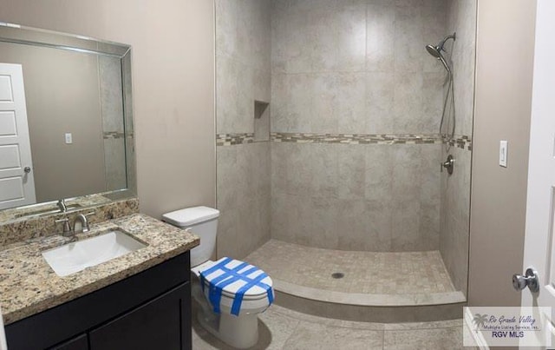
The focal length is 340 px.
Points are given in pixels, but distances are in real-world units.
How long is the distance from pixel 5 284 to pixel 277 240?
275cm

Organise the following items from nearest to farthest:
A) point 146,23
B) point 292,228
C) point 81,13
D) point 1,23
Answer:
1. point 1,23
2. point 81,13
3. point 146,23
4. point 292,228

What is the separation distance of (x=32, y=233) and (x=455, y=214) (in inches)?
108

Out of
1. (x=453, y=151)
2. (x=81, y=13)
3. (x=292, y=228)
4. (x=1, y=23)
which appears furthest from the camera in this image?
(x=292, y=228)

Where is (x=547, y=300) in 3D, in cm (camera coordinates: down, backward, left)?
(36, -98, -77)

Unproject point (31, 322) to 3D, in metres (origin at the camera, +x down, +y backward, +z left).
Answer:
(0.46, -1.07, 0.77)

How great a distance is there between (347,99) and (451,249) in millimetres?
1624

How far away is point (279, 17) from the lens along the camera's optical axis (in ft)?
11.2

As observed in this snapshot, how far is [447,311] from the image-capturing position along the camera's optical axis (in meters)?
2.38

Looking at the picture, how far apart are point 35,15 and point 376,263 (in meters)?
3.02

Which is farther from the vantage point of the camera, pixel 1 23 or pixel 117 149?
pixel 117 149

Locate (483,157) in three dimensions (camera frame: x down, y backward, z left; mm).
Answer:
(-101, -1993, -1201)

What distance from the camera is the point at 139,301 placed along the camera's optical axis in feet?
4.60

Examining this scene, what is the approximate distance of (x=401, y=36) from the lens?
3.16 meters

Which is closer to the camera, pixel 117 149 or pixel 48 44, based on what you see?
pixel 48 44

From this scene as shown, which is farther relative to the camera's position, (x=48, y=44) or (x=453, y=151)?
(x=453, y=151)

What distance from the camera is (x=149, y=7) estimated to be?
205 centimetres

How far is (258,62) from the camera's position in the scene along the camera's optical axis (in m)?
3.25

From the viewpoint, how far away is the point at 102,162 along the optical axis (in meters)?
1.92

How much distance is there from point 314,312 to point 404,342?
63cm

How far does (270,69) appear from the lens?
3492 mm

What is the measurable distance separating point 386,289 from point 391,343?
0.52 m

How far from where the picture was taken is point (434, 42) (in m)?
3.12
